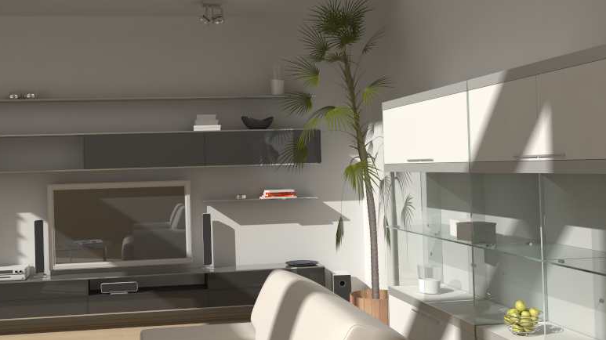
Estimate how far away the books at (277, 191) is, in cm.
616.7
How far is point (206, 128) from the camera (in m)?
6.06
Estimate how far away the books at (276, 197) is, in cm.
617.5
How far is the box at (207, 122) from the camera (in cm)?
608.4
